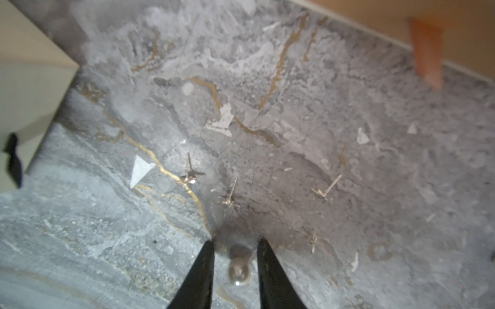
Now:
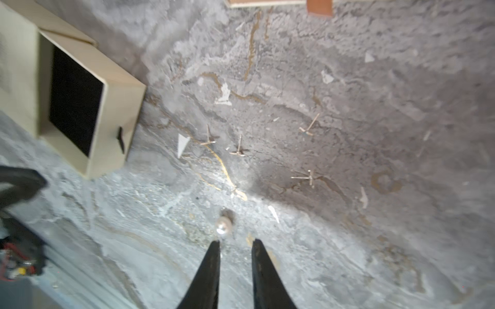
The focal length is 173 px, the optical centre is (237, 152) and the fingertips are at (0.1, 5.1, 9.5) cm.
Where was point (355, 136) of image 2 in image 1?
[368, 206]
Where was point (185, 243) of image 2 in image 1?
[128, 289]
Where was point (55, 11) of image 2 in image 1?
out of view
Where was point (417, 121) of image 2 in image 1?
[428, 203]
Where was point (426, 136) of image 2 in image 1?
[430, 218]
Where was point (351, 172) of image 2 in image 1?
[351, 239]
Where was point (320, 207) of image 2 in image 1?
[310, 266]
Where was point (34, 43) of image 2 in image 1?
out of view
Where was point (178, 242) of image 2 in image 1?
[116, 288]
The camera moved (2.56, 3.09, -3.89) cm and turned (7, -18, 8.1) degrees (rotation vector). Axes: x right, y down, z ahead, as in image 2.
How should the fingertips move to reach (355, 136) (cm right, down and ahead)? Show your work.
Same point in image 1: (368, 206)
Lens distortion: small
Without the rotation = (368, 206) rotated by (-7, 18, -8.1) degrees = (511, 225)
Shift in x = 511 - 355 = 156 px
Pixels from centre = 511 - 237 = 274 px
Depth = (focal length × move right - pixels from centre × move ahead) / shift = (173 × 2.56 - 274 × (-3.89)) / 156 = (442.88 - (-1065.86)) / 156 = 1508.74 / 156 = 9.7 cm
Right of the camera = (x - centre x) × depth / focal length = (355 - 237) × 9.7 / 173 = 6.6 cm
Down from the camera = (y - centre y) × depth / focal length = (136 - 152) × 9.7 / 173 = -0.9 cm
From the fingertips = (right, down, depth) - fingertips = (6.6, -0.9, 9.7) - (0.1, 5.1, 9.5) = (6.5, -6.0, 0.2) cm
Would the fingertips close on that exact spot? no
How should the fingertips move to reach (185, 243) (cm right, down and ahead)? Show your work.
Same point in image 1: (128, 289)
Lens distortion: small
Without the rotation = (128, 289) rotated by (-7, 18, -8.1) degrees = (206, 317)
Shift in y = 317 - 243 = 74 px
Pixels from centre = 317 - 152 = 165 px
Depth = (focal length × move down - pixels from centre × move ahead) / shift = (173 × 3.09 - 165 × (-3.89)) / 74 = (534.57 - (-641.85)) / 74 = 1176.42 / 74 = 15.9 cm
Right of the camera ≈ -4.8 cm
Down from the camera ≈ 7.8 cm
From the fingertips = (right, down, depth) - fingertips = (-4.8, 7.8, 15.9) - (0.1, 5.1, 9.5) = (-4.9, 2.7, 6.4) cm
Would the fingertips close on that exact spot? no
